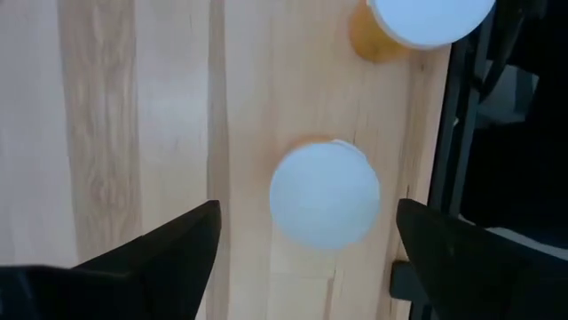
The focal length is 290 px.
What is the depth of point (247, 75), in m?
0.168
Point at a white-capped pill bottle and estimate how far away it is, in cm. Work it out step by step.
Pixel: (324, 193)
Opposite edges: (325, 141), (325, 251)
Size in the image = 251 - 141 = 110 px
True size ~ 4.5 cm
Distance = focal length * true size / size in the image = 290 * 4.5 / 110 = 11.9 cm
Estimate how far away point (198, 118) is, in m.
0.174
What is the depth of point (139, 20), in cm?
16.3
